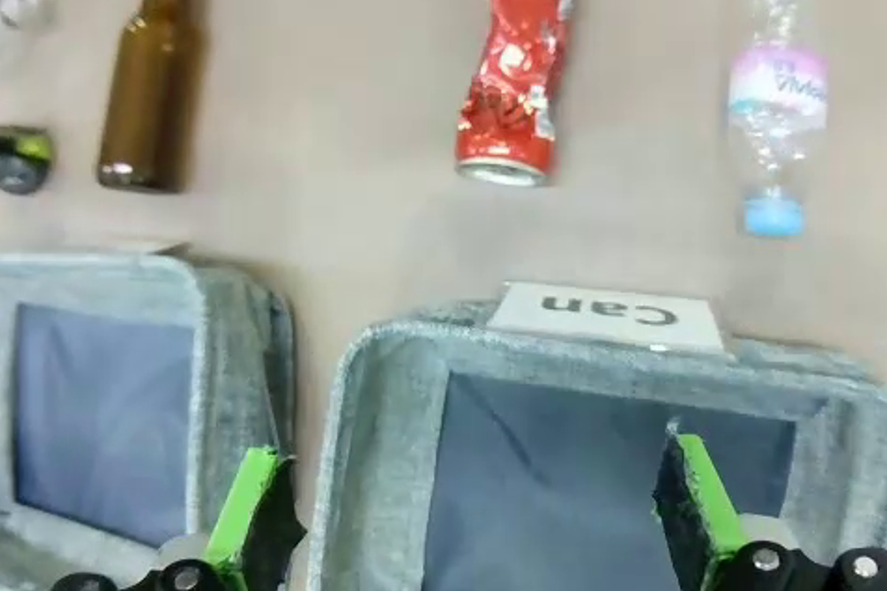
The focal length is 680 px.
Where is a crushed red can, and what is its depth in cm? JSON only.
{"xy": [504, 129], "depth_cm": 34.6}
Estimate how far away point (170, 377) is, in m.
0.423
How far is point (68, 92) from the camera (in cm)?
46.1
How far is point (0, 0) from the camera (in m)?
0.480
